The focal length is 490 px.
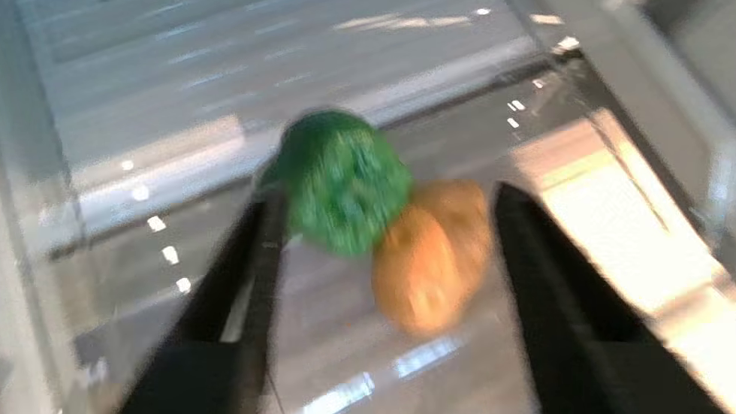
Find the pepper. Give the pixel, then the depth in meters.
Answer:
[342,179], 0.280 meters

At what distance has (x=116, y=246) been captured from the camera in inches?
13.84

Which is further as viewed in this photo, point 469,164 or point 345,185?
point 469,164

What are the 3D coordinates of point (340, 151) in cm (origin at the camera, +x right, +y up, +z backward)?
(-1.6, 3.2, -27.8)

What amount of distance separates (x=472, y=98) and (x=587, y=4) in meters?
0.111

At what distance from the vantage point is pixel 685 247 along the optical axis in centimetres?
37.6

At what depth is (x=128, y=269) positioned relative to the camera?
13.56 inches

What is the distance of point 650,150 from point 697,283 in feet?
0.352

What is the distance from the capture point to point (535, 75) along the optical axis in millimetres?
441

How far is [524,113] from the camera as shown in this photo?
42.9 centimetres

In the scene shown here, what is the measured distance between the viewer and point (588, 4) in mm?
379

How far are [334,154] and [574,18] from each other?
253mm

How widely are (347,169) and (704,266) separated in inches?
11.29

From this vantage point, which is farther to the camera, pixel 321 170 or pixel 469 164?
pixel 469 164

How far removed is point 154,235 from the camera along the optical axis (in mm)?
360

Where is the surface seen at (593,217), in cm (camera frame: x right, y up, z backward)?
(17.6, -0.8, -38.3)

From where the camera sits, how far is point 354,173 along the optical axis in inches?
11.17
